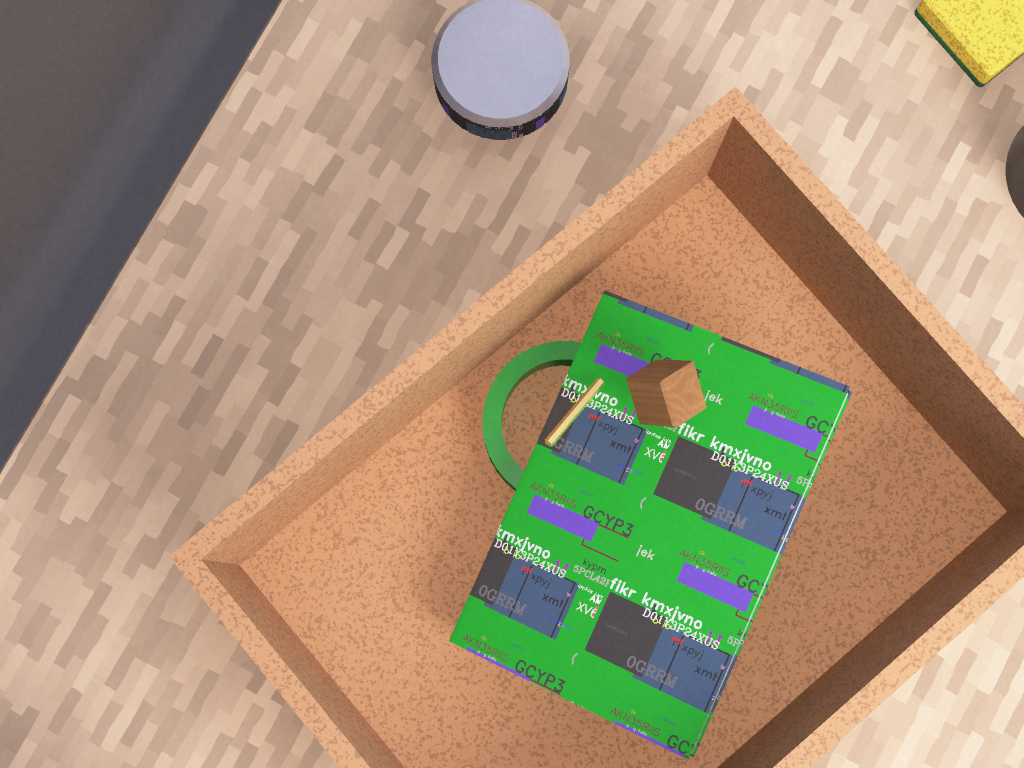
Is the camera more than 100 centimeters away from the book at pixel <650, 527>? Nope.
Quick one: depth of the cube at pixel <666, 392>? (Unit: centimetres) 83.2
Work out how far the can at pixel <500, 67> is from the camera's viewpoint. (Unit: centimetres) 93.9
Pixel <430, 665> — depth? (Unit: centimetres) 91.8
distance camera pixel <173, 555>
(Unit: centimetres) 81.1
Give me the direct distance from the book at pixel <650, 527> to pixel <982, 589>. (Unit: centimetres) 18.1
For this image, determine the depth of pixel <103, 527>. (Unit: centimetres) 93.3
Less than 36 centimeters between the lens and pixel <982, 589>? Nope.
